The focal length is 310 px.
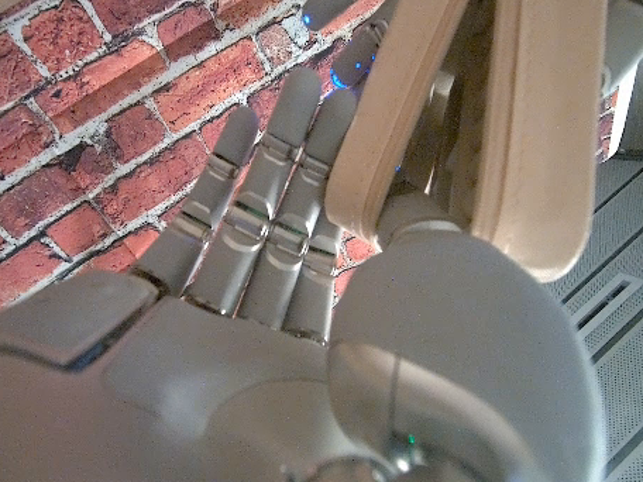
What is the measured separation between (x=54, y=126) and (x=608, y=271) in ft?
7.086

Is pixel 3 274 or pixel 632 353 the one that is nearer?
pixel 3 274

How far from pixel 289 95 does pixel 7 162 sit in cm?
50.7

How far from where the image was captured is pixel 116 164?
441mm

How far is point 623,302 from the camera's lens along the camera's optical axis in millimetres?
1572

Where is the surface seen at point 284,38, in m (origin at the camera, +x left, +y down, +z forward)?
(0.063, -0.295, 0.497)

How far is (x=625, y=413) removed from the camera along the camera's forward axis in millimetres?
1310

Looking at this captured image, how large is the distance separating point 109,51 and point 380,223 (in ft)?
1.615

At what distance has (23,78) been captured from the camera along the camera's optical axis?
0.363 m

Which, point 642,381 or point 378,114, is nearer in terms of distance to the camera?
point 378,114

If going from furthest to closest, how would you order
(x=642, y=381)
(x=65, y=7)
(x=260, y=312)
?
(x=642, y=381), (x=65, y=7), (x=260, y=312)

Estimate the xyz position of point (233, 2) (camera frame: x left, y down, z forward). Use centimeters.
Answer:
(13.4, -32.8, 45.9)

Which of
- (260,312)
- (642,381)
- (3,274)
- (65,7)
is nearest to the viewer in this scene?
(260,312)

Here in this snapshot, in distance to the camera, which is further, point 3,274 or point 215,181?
point 3,274

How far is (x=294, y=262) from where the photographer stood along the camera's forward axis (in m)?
0.114

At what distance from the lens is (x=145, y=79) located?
1.413 ft

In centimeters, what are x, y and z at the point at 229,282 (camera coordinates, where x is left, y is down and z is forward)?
(3.2, 1.3, 10.2)

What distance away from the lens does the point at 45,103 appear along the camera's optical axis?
385mm

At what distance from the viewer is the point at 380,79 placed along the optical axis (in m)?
0.106

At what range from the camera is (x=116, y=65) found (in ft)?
1.350

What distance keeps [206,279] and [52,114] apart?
48.4 centimetres

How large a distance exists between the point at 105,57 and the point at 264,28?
0.769ft

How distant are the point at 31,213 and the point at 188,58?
12.50 inches
